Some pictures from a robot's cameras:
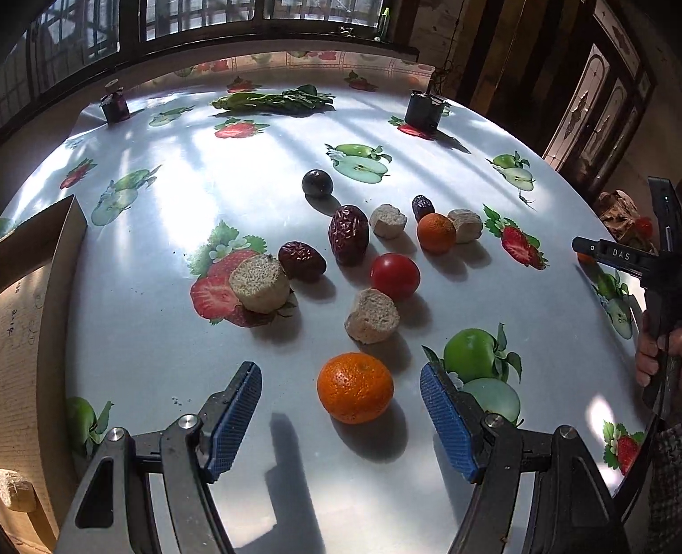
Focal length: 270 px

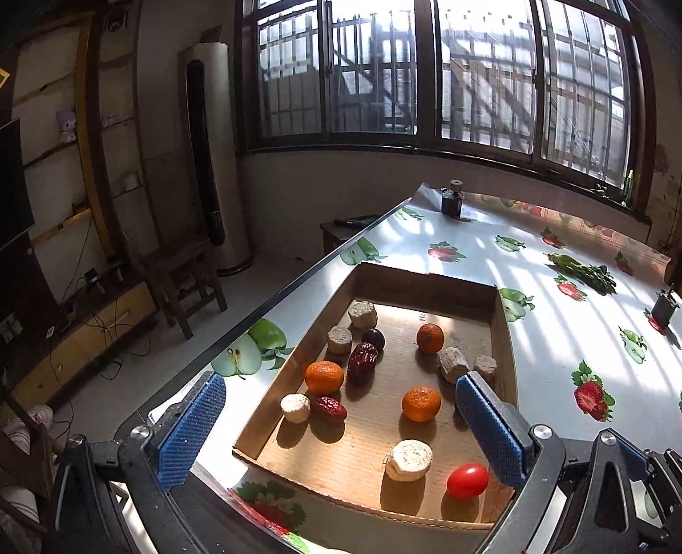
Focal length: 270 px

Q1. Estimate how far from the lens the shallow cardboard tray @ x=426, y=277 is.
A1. About 36.2 cm.

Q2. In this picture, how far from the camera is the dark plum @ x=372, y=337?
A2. About 28.3 cm.

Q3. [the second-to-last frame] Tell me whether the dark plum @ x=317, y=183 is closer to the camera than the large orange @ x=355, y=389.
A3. No.

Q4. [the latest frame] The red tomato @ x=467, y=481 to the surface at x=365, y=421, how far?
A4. About 10.6 cm.

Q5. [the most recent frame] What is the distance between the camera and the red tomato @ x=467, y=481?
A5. About 13.8 cm.

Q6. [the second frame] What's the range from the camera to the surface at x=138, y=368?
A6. About 113.3 cm.

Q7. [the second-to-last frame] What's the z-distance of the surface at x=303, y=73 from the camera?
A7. About 49.5 cm.

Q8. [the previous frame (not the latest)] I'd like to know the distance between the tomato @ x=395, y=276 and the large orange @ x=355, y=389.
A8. About 7.4 cm.

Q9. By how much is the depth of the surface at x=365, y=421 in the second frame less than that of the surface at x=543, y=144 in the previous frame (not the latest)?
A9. 152.7 cm.

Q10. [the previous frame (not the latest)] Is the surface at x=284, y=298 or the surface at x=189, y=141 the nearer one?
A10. The surface at x=284, y=298.

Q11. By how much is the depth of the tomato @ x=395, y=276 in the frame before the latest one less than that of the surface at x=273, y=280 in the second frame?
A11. 169.6 cm.

